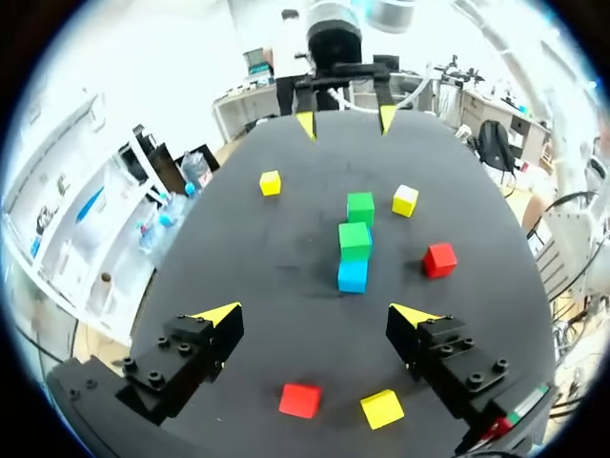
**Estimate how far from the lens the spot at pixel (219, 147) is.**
Estimated at 100.3 inches.

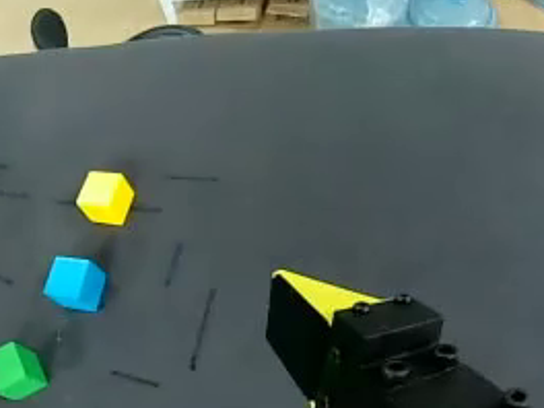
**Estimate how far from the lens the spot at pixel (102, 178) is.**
Estimated at 12.5 inches.

